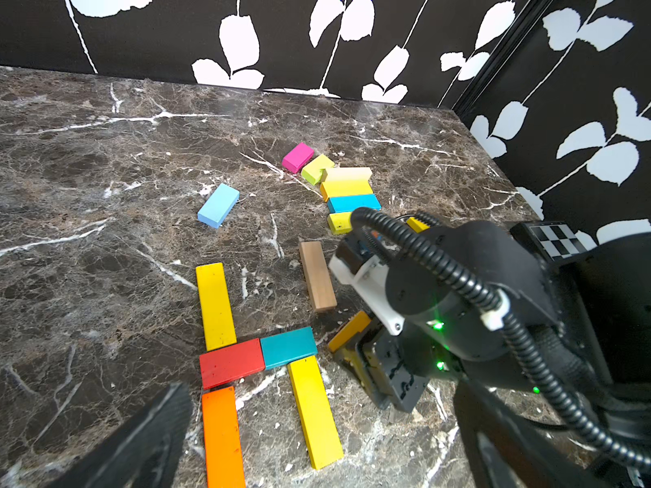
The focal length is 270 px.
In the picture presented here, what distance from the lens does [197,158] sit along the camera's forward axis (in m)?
0.409

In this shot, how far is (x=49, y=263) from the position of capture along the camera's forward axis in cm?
27.7

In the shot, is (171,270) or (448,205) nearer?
(171,270)

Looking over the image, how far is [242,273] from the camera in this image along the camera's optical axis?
13.44 inches

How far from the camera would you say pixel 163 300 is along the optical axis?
0.296 meters

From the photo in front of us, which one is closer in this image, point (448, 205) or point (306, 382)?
point (306, 382)

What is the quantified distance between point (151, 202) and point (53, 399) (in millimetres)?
213

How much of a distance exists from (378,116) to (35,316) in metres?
0.664

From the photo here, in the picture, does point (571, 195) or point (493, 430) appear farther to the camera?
point (571, 195)

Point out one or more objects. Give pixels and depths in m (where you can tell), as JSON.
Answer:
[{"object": "top yellow block", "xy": [214, 306], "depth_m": 0.297}, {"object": "teal block", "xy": [288, 347], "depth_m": 0.301}, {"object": "blue block", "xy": [217, 206], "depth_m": 0.361}, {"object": "red block", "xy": [231, 363], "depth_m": 0.275}, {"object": "orange block", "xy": [223, 435], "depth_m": 0.245}, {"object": "ochre block", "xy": [349, 330]}]

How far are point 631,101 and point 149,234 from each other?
0.883 m

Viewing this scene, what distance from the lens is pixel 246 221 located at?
0.381m

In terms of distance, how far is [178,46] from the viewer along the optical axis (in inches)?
18.61

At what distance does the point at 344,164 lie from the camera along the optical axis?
20.35 inches

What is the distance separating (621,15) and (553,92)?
14.5 centimetres

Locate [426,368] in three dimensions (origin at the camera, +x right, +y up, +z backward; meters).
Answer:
(0.083, -0.096, -0.230)

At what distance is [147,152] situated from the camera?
38.6cm

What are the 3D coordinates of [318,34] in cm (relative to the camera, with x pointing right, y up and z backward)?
(-1.5, 39.9, -54.5)
